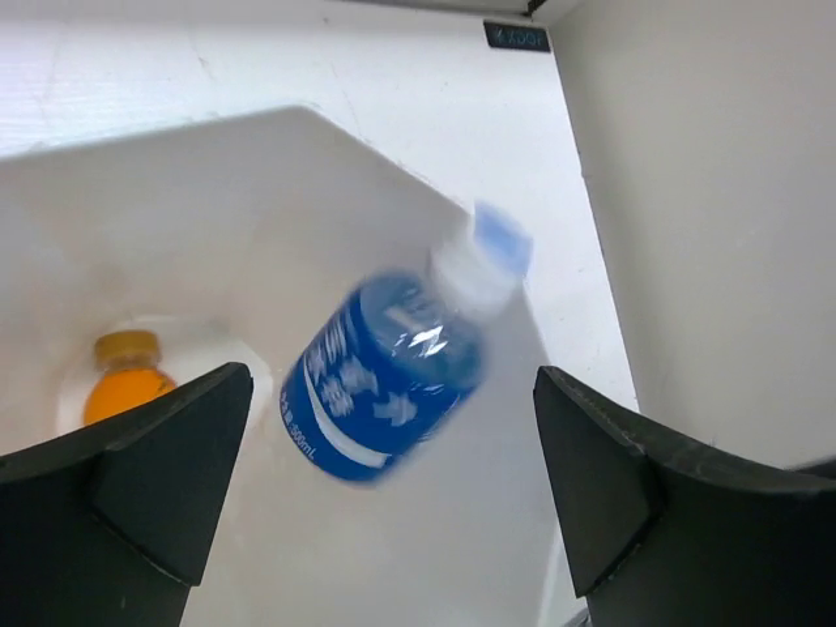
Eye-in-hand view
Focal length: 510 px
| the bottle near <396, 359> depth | 231 mm |
